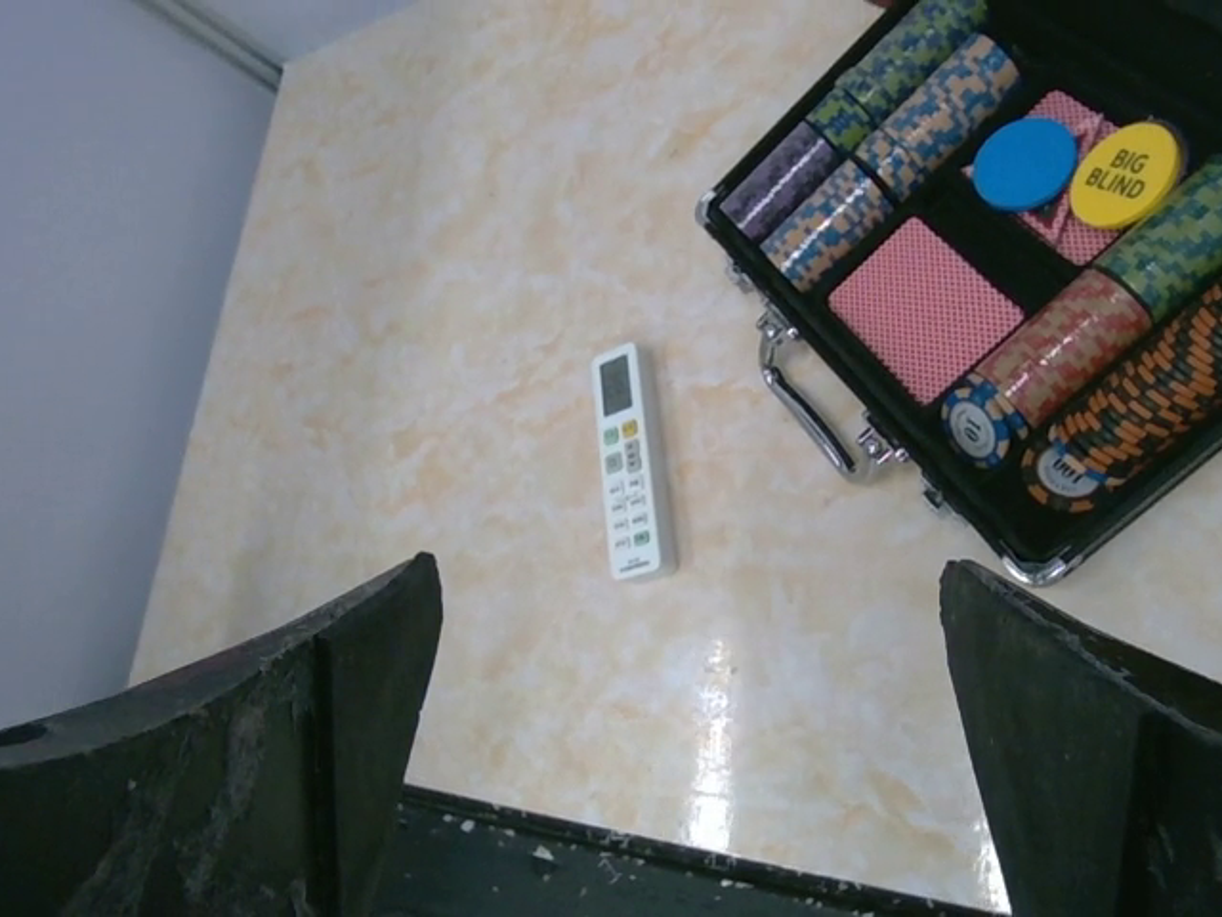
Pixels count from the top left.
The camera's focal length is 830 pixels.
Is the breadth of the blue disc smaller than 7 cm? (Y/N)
Y
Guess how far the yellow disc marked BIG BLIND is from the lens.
37.8 cm
